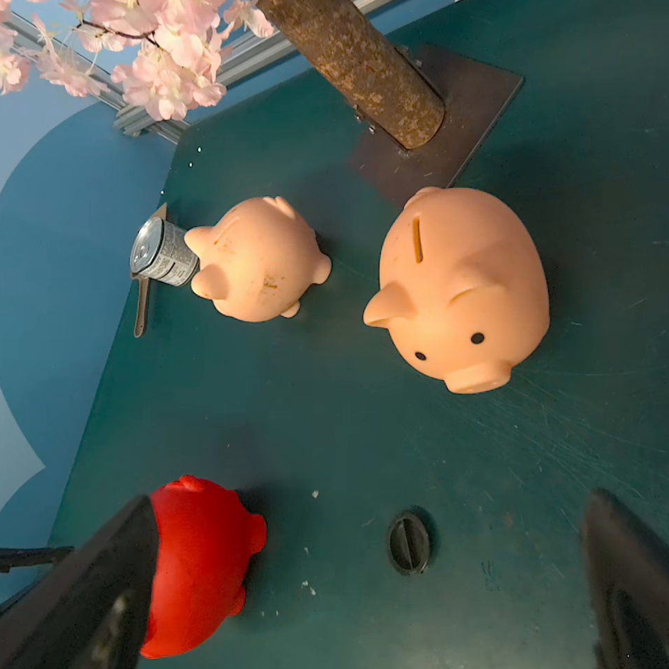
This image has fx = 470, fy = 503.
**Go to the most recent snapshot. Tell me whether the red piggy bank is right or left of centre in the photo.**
left

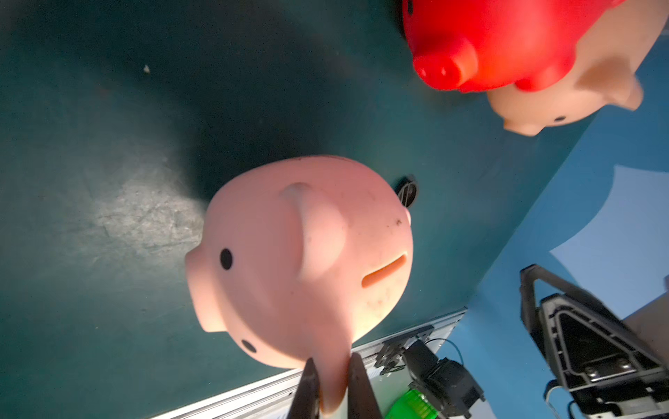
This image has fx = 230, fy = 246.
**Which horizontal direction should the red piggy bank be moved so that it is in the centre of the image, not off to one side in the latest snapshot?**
left

